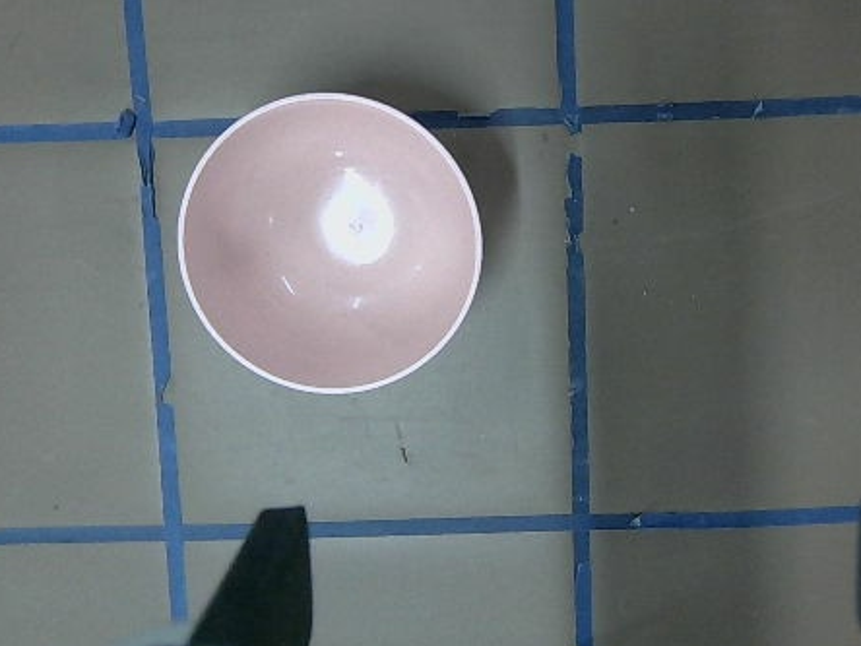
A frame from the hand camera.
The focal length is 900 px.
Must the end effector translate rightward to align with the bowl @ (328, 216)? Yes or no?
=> No.
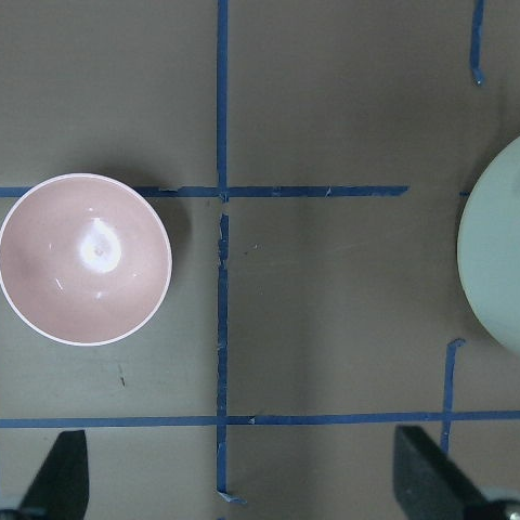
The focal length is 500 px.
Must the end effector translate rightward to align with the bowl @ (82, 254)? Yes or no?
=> No.
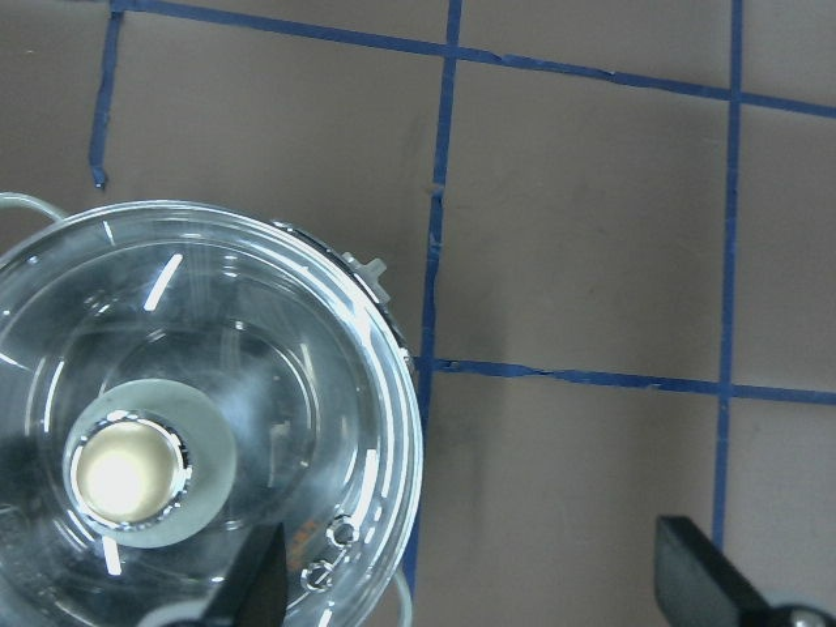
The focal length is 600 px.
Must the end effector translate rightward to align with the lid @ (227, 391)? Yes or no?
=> No.
